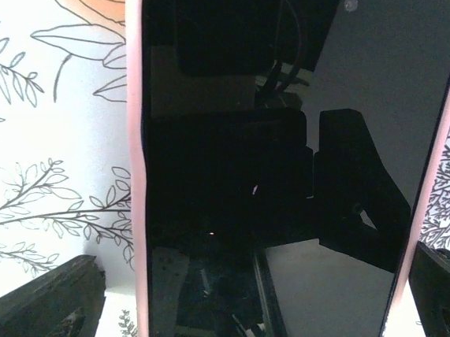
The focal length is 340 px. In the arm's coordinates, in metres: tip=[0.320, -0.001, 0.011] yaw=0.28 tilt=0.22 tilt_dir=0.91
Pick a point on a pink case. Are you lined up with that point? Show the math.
Pink case: at (135, 116)
Going straight down, the gripper lands at: (260, 263)
Gap right in the image ≈ -0.030 m
Gap up in the image ≈ 0.045 m
Image right, in the arm's axes = (cos(yaw), sin(yaw)) = (cos(0.28), sin(0.28)) = (0.961, 0.276)
Image up, in the arm's axes = (-sin(yaw), cos(yaw)) = (-0.276, 0.961)
Move = gap right * image right + gap up * image up = -0.030 * (0.961, 0.276) + 0.045 * (-0.276, 0.961) = (-0.041, 0.035) m
New position = tip + move = (0.320, -0.001) + (-0.041, 0.035) = (0.279, 0.034) m
Distance to move = sqrt((-0.041)^2 + 0.035^2) = 0.054 m
Lined up (within 0.02 m)? 0.054 >= 0.02, so no
